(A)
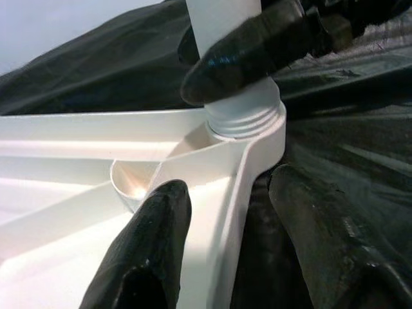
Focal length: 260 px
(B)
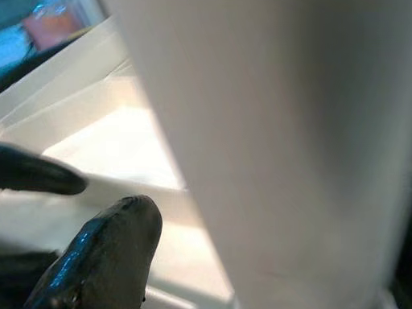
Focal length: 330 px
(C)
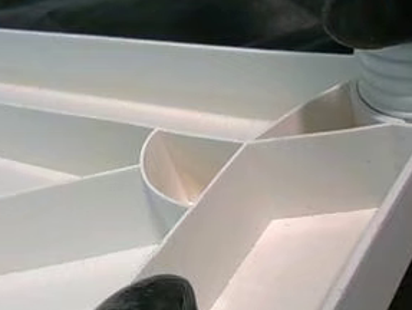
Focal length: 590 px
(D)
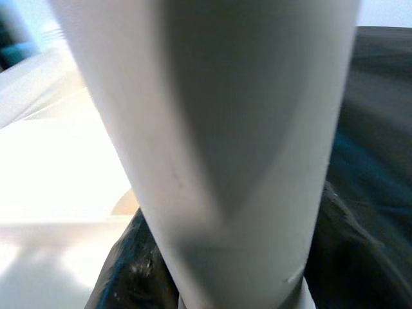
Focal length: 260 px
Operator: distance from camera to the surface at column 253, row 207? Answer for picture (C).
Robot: I'd estimate 16.1 cm.
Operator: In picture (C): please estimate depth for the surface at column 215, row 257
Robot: Looks like 15.1 cm.
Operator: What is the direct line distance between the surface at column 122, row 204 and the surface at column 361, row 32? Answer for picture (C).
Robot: My estimate is 8.4 cm.
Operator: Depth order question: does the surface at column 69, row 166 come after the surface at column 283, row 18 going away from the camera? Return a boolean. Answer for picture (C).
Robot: False
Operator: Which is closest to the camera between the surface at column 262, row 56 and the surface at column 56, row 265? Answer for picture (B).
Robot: Pretty sure it's the surface at column 262, row 56.
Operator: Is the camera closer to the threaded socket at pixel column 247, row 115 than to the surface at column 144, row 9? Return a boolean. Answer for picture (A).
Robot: True
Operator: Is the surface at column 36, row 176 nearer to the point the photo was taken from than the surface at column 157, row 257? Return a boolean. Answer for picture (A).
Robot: False
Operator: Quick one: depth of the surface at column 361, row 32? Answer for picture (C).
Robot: 14.1 cm.
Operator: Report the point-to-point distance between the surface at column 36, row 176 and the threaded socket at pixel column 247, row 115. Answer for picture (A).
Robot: About 16.9 cm.
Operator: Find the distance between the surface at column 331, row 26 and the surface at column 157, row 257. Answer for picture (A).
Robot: I'd say 11.4 cm.
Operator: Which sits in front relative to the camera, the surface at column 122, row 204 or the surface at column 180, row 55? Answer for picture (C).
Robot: The surface at column 122, row 204 is closest.
